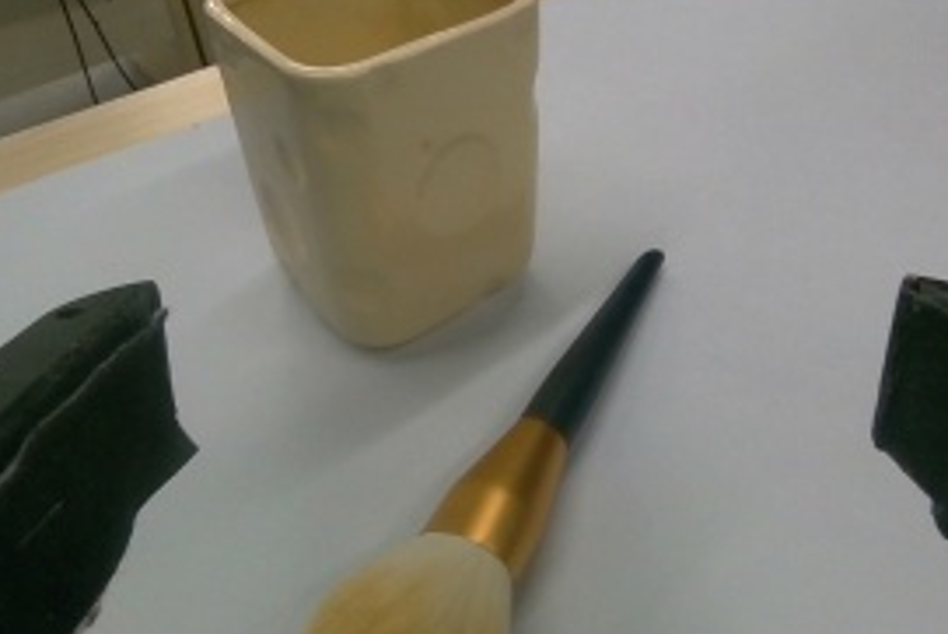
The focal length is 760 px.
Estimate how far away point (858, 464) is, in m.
0.220
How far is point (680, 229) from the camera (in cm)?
30.3
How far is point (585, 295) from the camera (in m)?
0.279
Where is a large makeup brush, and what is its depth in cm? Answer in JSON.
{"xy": [414, 618], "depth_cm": 16.2}
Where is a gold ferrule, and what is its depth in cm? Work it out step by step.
Pixel: (494, 502)
Edge pixels: (471, 470), (548, 511)
Size in pixels = √((548 - 471)² + (511 - 470)²) = 87 px
True size ≈ 2.3 cm
Distance from the camera = focal length × true size / size in pixels = 760 × 2.3 / 87 = 20.1 cm
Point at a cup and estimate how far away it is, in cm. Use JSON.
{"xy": [362, 22], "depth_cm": 26.9}
